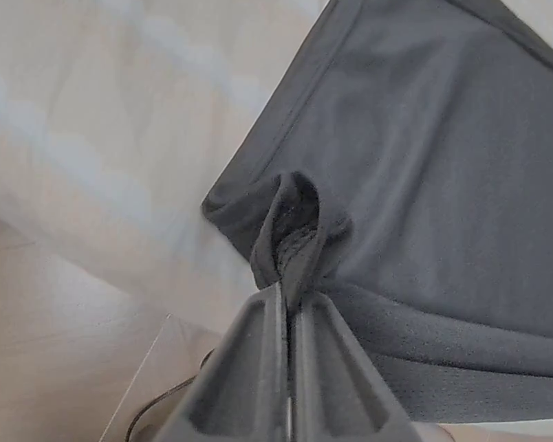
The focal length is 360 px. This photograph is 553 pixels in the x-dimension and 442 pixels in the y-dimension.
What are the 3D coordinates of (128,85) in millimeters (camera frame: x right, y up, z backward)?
(-70, 60, -152)

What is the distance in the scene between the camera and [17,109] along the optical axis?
136mm

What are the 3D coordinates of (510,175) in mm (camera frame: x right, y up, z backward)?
(167, 24, -228)

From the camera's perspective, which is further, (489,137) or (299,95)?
(489,137)

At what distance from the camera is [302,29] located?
187 millimetres

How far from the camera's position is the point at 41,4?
0.135 meters

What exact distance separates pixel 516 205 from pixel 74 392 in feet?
1.997

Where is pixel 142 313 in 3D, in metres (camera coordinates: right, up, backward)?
(-0.201, -0.147, -0.543)

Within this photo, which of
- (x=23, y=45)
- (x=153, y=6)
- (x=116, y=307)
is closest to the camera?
(x=23, y=45)

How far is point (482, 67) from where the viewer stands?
0.236 m

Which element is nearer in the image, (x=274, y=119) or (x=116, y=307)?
(x=274, y=119)

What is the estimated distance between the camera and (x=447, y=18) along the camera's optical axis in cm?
22.8

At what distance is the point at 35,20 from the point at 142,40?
0.055 meters

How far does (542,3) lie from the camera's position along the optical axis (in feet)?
1.024

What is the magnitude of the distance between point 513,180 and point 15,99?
0.306m

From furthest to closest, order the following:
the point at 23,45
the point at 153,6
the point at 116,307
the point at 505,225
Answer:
the point at 116,307 > the point at 505,225 > the point at 153,6 > the point at 23,45

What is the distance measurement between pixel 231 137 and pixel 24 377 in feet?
1.799

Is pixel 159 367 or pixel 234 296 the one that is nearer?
pixel 234 296

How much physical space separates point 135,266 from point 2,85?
10.6 cm

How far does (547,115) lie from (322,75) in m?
0.233

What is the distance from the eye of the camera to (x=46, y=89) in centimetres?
13.9

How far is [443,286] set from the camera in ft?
0.632

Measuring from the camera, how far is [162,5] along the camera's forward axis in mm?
158
